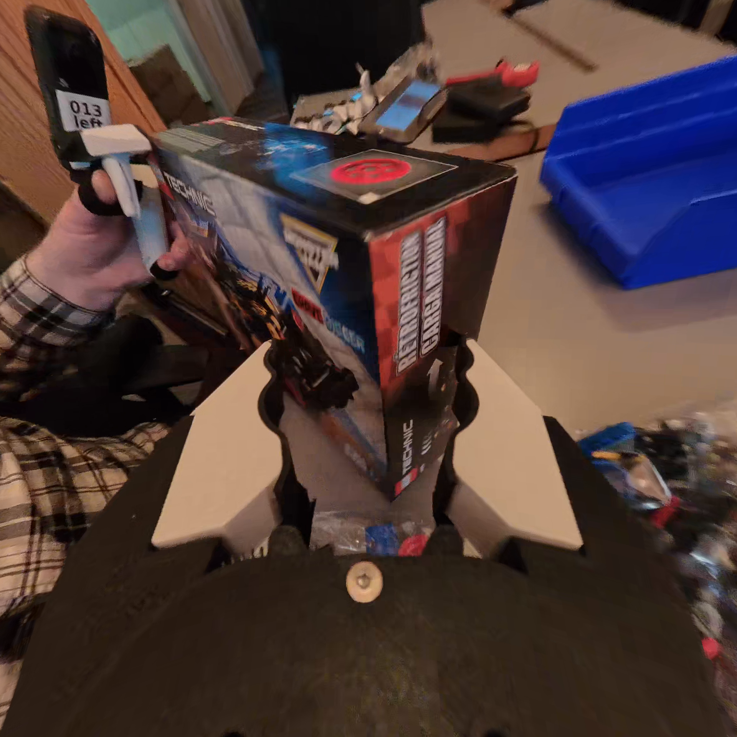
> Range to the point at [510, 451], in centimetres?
7.8
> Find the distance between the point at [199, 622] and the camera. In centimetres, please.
4.5
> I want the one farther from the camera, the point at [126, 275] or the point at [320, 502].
point at [126, 275]
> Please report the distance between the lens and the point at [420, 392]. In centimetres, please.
15.3
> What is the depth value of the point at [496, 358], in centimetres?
31.2
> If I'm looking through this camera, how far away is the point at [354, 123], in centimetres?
59.2
